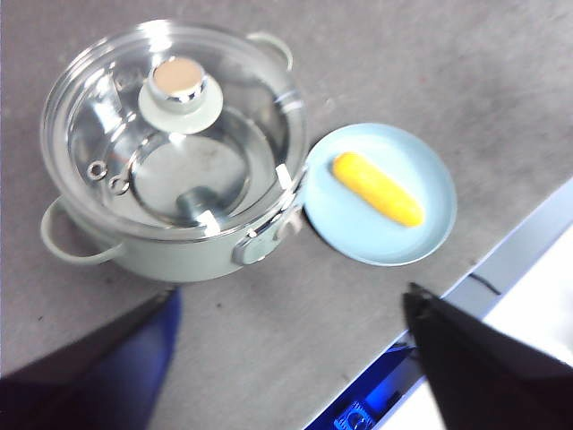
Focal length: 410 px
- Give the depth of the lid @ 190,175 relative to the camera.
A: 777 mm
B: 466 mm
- B
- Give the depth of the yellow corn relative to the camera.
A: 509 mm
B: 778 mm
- A
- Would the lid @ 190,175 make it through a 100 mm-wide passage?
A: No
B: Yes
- A
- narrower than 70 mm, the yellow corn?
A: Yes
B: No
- A
